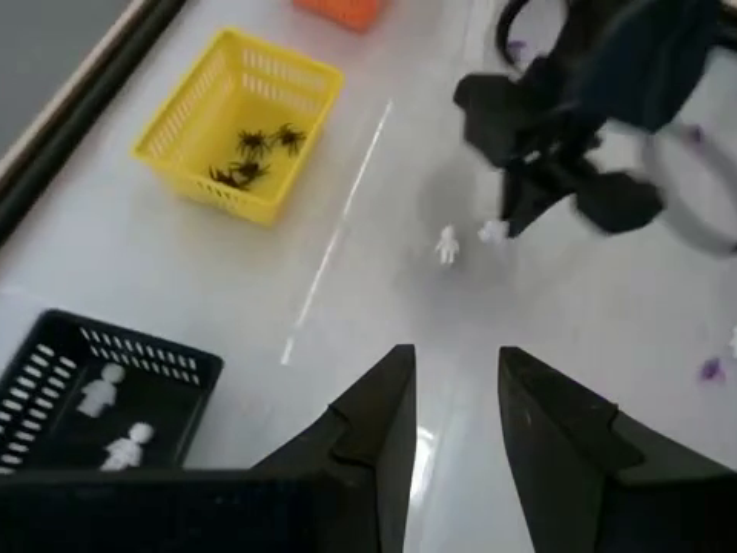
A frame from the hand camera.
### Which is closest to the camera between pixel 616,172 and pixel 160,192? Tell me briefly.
I'd say pixel 616,172.

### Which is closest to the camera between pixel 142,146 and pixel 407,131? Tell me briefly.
I'd say pixel 142,146.

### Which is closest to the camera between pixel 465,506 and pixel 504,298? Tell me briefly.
I'd say pixel 465,506.

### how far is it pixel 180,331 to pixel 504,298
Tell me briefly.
That's roughly 0.261 m.

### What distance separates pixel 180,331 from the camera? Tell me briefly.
It's about 0.378 m away.

